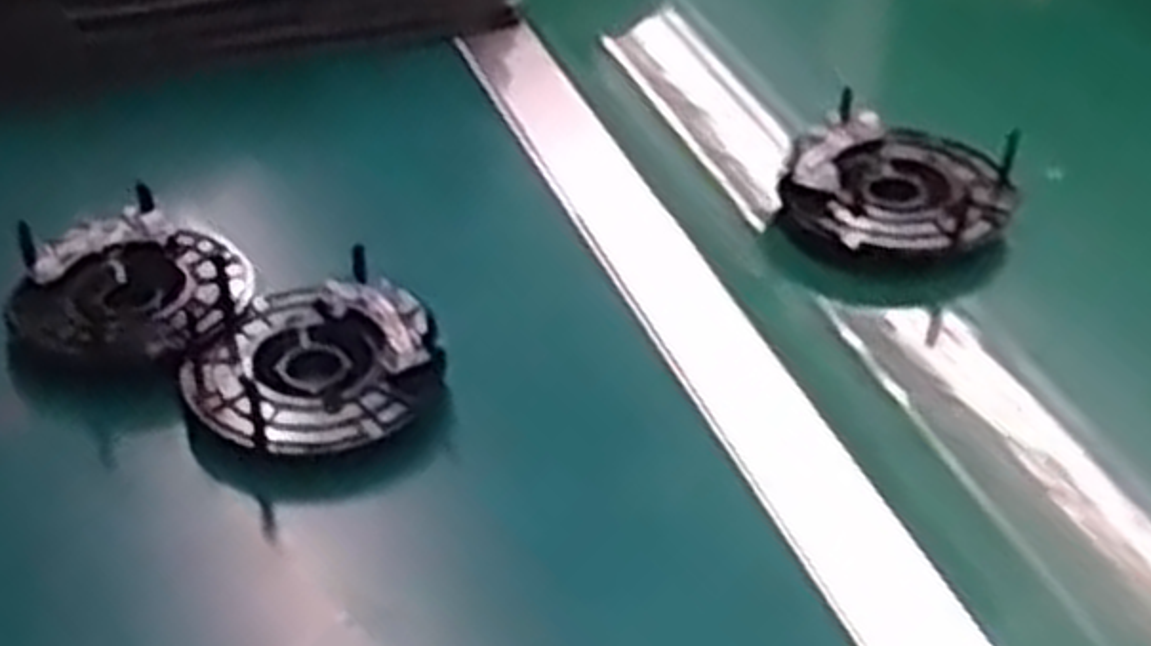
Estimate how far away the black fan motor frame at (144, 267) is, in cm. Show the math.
Endpoints: (8, 295), (256, 294)
Real size ≈ 10.6 cm
Size in pixels = √((256 - 8)² + (295 - 294)²) = 248 px
Focal length ≈ 1510 px
Distance = focal length · real size / size in pixels = 1510 · 10.6 / 248 = 64.5 cm
